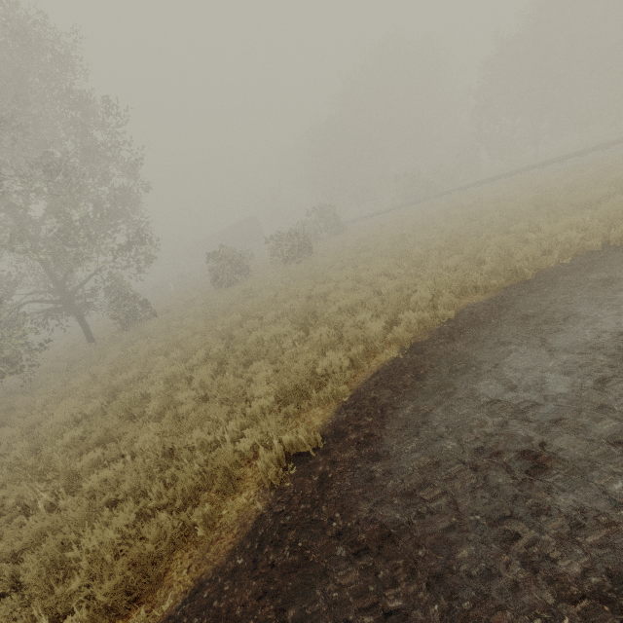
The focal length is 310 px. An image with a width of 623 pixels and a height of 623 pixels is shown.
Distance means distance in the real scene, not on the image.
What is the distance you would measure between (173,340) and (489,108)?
33.6m

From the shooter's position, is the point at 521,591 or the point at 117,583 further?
the point at 117,583

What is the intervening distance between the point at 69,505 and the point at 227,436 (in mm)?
2738

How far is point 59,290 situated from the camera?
57.8 feet

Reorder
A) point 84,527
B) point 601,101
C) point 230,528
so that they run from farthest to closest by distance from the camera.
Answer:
point 601,101, point 84,527, point 230,528

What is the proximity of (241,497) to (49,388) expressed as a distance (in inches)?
477

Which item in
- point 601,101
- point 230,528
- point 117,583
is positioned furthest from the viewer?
point 601,101

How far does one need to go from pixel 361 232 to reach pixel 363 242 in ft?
17.3

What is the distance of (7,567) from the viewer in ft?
13.7

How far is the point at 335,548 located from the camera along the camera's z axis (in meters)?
3.29

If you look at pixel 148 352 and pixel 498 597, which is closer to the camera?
pixel 498 597

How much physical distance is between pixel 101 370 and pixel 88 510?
29.0 feet

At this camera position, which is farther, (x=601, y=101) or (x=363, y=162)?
(x=363, y=162)

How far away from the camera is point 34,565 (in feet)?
11.9

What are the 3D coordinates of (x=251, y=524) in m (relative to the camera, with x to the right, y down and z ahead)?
(-0.75, 2.66, 3.90)

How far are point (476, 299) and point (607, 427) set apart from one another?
4.36m

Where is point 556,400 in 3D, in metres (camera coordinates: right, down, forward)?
(3.22, 1.17, 4.09)

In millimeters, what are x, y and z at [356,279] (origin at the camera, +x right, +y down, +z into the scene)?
(1770, -1237, 12180)

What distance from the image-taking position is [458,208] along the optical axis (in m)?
17.2

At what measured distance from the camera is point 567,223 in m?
8.62

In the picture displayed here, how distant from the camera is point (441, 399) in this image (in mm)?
4812
